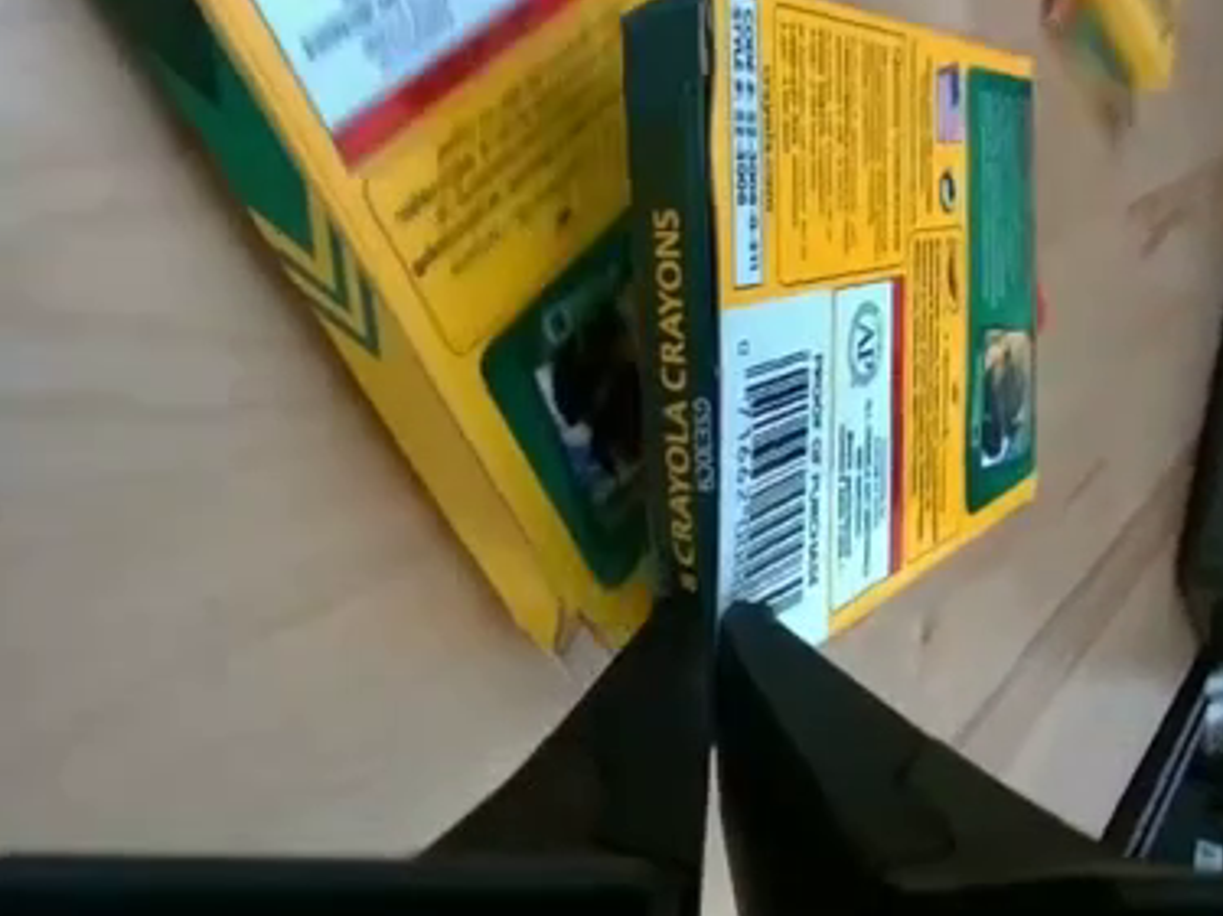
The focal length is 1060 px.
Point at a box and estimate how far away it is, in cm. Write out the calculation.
Position in the image: (830, 122)
Opposite edges: (828, 6), (838, 628)
Size in pixels = sqrt((838 - 828)^2 + (628 - 6)^2) = 622 px
Physical size: about 6.7 cm
Depth = focal length * physical size / size in pixels = 1060 * 6.7 / 622 = 11.4 cm
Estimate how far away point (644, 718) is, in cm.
7.7
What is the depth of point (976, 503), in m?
0.15
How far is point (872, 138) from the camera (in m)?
0.12
